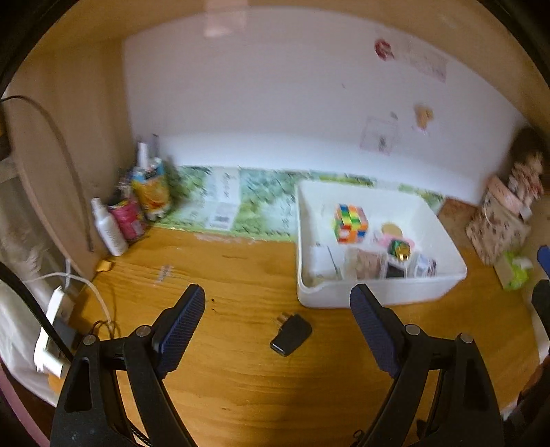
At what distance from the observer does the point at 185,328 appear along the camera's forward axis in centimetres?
8.3

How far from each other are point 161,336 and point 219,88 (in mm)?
406

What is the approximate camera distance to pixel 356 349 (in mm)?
257

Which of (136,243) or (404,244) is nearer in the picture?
(404,244)

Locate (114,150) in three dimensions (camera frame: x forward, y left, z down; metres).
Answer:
(0.332, 0.346, -0.171)

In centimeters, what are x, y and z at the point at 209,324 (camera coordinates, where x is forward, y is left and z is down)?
(28.2, 9.8, 14.0)

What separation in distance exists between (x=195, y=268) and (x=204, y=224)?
119mm

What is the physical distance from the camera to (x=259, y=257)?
38.4cm

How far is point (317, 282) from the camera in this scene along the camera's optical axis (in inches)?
12.58

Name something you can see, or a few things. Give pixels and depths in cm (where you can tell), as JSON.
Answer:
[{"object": "black plug adapter", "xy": [291, 334], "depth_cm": 25.5}, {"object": "white bin", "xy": [378, 296]}, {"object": "colourful puzzle cube", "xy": [351, 222], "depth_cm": 37.8}]

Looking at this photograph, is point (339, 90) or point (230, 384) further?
point (339, 90)

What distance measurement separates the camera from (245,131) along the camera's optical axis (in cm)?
38.2

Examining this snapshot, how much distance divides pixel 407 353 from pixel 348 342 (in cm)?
24.7

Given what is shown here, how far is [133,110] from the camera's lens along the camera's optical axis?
1.128 ft

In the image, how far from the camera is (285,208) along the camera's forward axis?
0.490m

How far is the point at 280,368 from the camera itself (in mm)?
238

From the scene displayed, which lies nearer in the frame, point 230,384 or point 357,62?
point 230,384

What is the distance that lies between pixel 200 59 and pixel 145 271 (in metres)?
0.416
